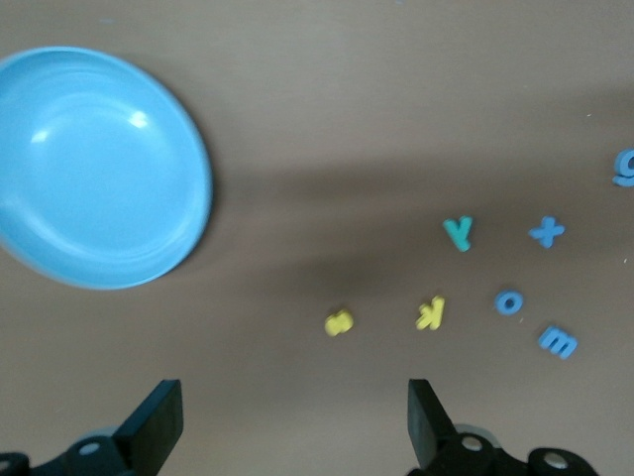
Say the depth of the surface at (597, 313). Answer in a sentence. -> That's 0.40 metres.
How far into the scene is the surface at (422, 359), counting from the camera? Answer in a sentence. -> Its depth is about 0.41 metres.
Tell me the distance from the camera to the surface at (395, 337). Tell me briefly. -> Depth: 0.40 metres.
The surface at (480, 438) is how far from the camera? Tell me briefly. -> About 0.11 metres.
Could you estimate how far the surface at (373, 45) is from the camera? Answer in a sentence. -> Its depth is about 0.31 metres.
What's the distance from my viewpoint to the surface at (287, 267)? Answer in a sentence. -> It's 0.37 metres away.
What is the distance between the camera and the surface at (43, 293)? Tell me briefly. -> Around 0.37 metres.
How far is the surface at (422, 359) located from the surface at (480, 438)? Tell me briefly. -> Around 0.32 metres, point to point.
